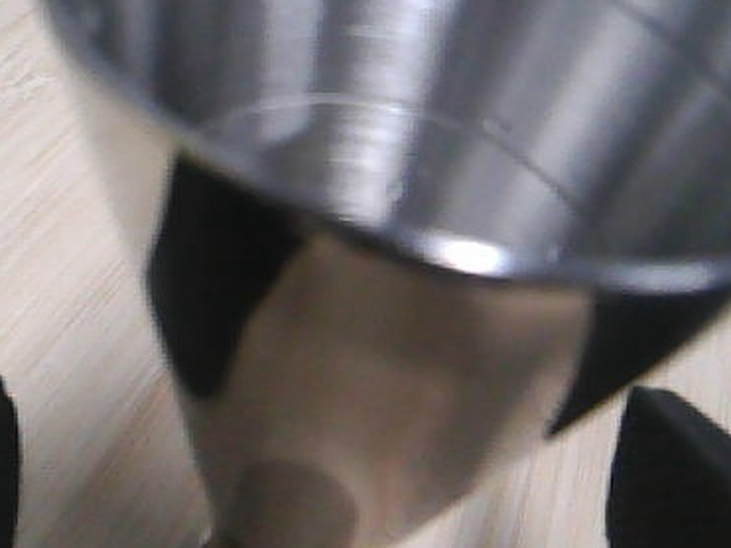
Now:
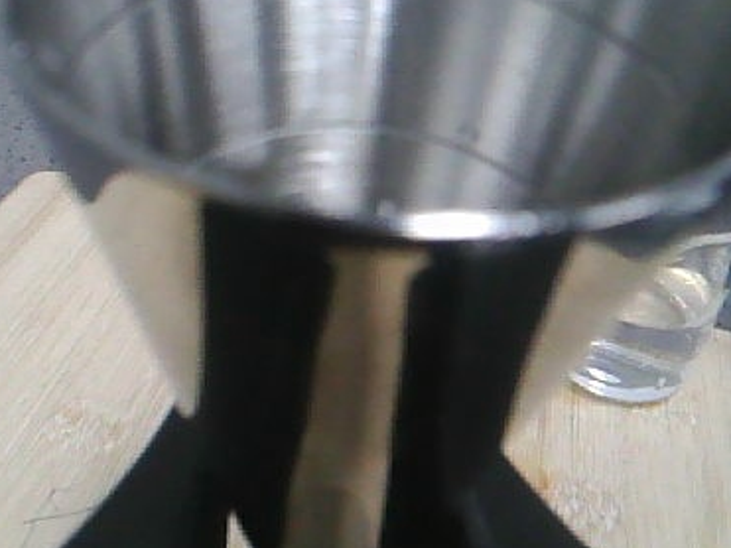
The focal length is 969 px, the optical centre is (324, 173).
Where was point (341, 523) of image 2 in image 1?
on the gripper
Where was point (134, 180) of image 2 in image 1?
moved
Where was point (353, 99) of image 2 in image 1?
moved
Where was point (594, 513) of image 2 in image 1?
hidden
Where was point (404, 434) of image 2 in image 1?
on the gripper
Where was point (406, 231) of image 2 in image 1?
moved
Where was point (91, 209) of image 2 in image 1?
moved
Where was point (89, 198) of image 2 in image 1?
moved
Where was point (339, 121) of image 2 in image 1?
moved
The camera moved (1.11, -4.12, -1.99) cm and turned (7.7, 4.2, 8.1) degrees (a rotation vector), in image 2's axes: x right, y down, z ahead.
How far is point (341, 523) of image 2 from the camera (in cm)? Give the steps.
Match in image 1: it moves with the camera, so can't triangulate
Estimated depth ≈ 7.9 cm
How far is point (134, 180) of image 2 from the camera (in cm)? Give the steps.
Match in image 1: it moved, so can't triangulate
Estimated depth ≈ 5.7 cm
